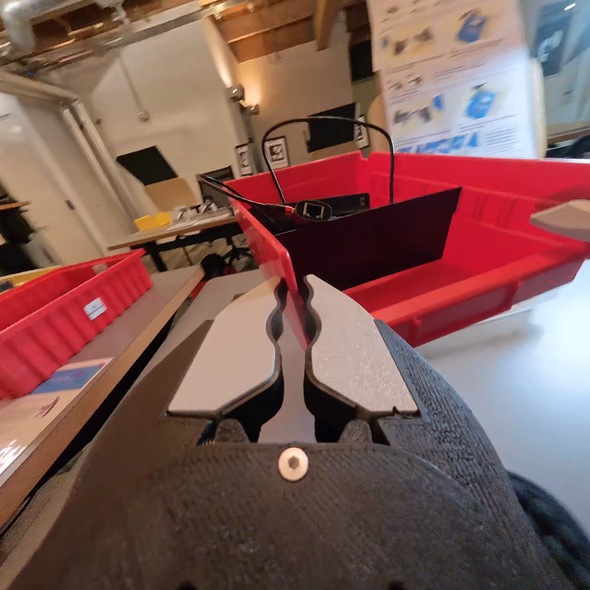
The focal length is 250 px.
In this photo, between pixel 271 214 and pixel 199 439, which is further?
pixel 271 214

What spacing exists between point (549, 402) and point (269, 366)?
347 millimetres

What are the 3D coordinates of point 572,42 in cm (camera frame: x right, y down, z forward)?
(388.8, -353.5, 346.6)

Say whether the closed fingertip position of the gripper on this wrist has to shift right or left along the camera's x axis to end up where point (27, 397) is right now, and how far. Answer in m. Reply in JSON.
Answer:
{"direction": "left", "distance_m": 0.406}

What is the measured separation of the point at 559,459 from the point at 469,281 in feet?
0.687

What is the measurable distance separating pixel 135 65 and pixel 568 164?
5.467 meters

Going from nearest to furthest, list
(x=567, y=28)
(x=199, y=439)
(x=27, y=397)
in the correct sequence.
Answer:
(x=199, y=439) → (x=27, y=397) → (x=567, y=28)

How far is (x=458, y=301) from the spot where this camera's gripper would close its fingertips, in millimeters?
97

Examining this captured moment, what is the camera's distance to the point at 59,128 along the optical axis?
3893 millimetres

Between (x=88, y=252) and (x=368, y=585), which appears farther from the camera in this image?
(x=88, y=252)

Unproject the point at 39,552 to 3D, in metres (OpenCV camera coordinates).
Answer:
(-0.043, 0.044, 0.042)

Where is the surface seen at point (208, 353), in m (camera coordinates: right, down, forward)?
(-0.028, 0.019, 0.080)

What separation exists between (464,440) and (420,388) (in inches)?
0.58

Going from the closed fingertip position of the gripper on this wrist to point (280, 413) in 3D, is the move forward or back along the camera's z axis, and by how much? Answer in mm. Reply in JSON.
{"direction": "forward", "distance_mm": 176}

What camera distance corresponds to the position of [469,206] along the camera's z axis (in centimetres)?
22.5

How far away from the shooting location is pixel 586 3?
128.50 inches

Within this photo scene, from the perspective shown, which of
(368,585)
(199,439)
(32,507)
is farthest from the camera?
(32,507)

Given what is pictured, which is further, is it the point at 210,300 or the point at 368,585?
the point at 210,300

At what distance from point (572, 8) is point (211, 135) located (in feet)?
17.384

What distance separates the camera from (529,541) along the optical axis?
0.044 m

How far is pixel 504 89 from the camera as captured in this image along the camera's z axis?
51.8cm

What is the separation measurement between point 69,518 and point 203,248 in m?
4.489

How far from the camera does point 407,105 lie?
1.790ft

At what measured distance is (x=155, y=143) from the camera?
4138 millimetres

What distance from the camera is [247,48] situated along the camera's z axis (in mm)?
4958

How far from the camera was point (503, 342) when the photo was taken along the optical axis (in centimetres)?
34.0

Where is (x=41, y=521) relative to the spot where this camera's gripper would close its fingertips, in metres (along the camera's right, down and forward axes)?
(-0.276, 0.256, 0.126)
